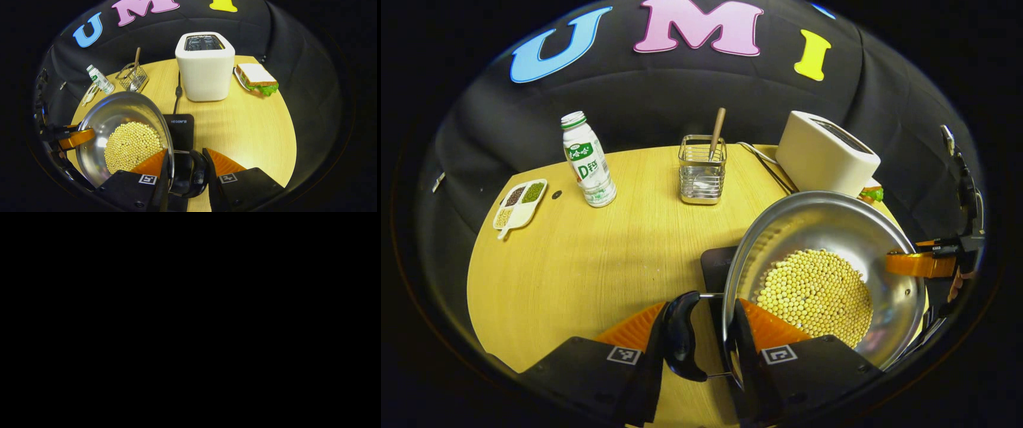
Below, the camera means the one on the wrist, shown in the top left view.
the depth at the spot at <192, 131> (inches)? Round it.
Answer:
Depth: 8 in.
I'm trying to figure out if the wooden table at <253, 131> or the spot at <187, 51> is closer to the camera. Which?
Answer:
The spot at <187, 51> is nearer.
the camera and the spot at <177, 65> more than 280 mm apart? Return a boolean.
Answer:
true
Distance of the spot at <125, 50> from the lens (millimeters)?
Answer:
That's 511 mm.
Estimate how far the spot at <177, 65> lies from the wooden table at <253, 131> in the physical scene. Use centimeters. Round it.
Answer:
approx 43 cm
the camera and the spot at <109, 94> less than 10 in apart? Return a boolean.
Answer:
false
